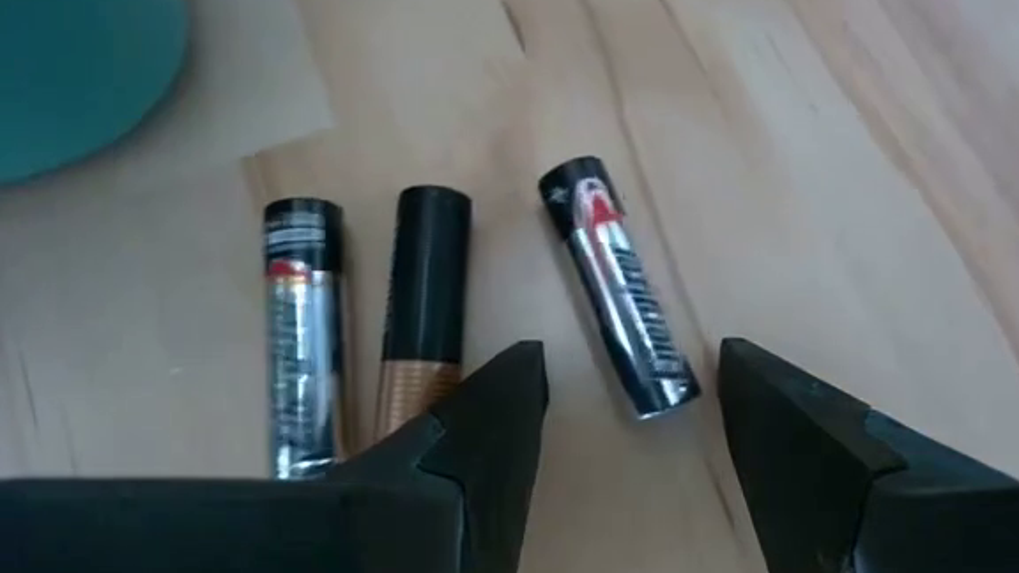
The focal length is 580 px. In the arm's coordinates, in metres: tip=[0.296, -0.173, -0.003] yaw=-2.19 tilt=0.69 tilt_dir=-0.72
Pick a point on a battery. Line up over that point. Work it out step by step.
Battery: pixel (575, 186)
Where the gripper would land: (628, 364)
Offset right in the image ≈ -0.011 m
Offset up in the image ≈ 0.031 m
Image right, in the arm's axes = (cos(yaw), sin(yaw)) = (cos(-2.19), sin(-2.19)) = (-0.580, -0.814)
Image up, in the arm's axes = (-sin(yaw), cos(yaw)) = (0.814, -0.580)
Move = offset right × image right + offset up × image up = -0.011 × (-0.580, -0.814) + 0.031 × (0.814, -0.580) = (0.032, -0.009) m
Target = tip + move = (0.296, -0.173) + (0.032, -0.009) = (0.328, -0.182) m
Distance to move = √(0.032² + (-0.009)²) = 0.033 m
Already lined up (within 0.02 m)? 0.033 ≥ 0.02, so no
